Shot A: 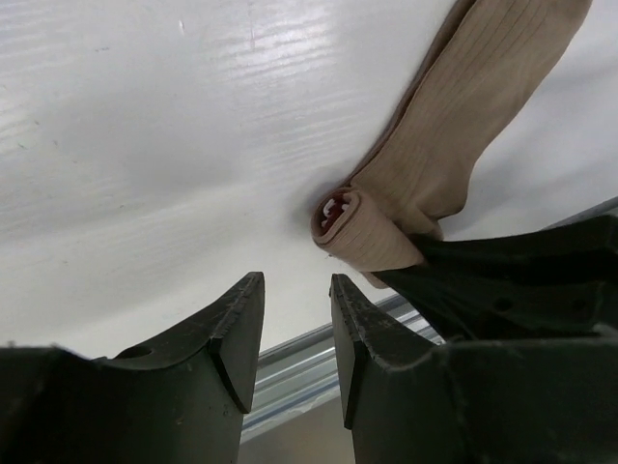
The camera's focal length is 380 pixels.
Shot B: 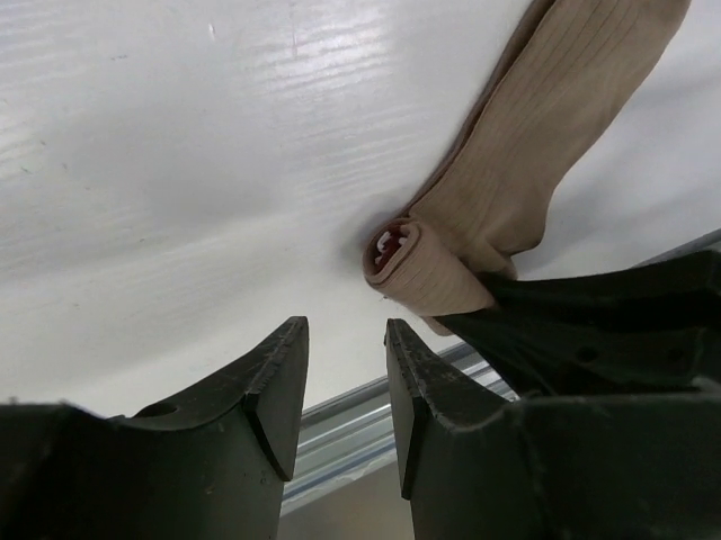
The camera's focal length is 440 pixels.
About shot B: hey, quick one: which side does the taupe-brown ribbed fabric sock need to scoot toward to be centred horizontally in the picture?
Left.
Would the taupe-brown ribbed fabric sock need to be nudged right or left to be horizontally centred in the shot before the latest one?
Left.
